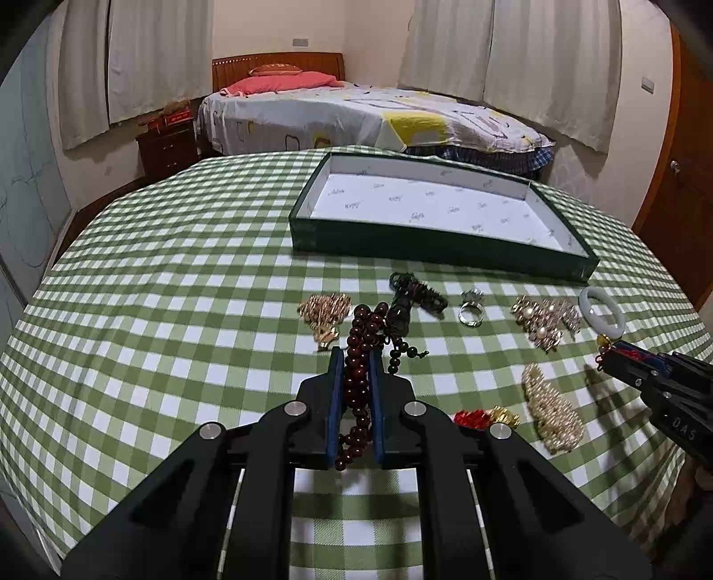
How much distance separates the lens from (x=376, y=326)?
0.445 ft

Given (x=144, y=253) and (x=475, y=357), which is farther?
(x=144, y=253)

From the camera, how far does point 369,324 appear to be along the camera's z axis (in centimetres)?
13.7

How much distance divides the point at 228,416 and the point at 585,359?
0.266m

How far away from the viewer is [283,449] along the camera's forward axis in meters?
0.062

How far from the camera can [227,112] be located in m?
1.204

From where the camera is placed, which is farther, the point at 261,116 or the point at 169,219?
the point at 261,116

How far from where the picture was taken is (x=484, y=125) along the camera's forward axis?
873mm

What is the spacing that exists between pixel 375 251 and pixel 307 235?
0.060 meters

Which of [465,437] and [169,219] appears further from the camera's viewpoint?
[169,219]

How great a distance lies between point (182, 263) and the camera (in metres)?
0.224

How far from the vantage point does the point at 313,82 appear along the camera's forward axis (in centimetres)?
167.2

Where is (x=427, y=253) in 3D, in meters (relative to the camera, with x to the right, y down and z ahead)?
(0.061, -0.030, 0.231)

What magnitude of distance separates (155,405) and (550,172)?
197.5 cm

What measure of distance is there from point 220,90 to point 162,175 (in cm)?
81.5

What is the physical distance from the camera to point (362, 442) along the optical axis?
0.103 m

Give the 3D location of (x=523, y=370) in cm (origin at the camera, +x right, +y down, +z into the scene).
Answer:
(11.6, 5.7, 15.8)

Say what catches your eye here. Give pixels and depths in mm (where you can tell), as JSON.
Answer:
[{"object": "ring", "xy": [471, 312]}, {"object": "gold brooch", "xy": [325, 312], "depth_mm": 187}, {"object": "dark bracelet", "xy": [414, 297]}, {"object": "empty green box", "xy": [437, 250], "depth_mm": 227}]
